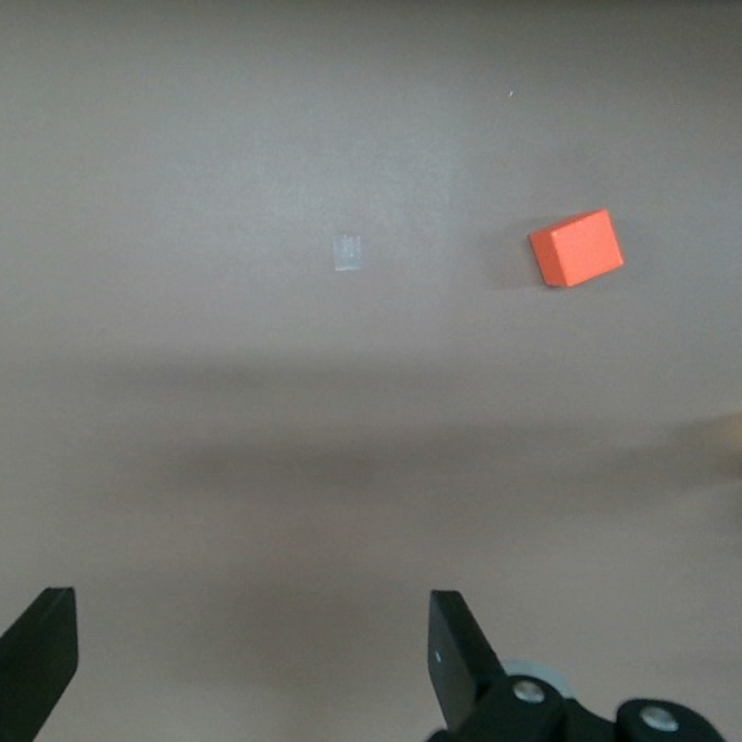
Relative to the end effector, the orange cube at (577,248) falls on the right.
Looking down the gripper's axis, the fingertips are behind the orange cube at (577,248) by 13.4 inches.
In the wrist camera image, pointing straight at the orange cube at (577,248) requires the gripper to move up.
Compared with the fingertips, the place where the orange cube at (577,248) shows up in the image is higher.
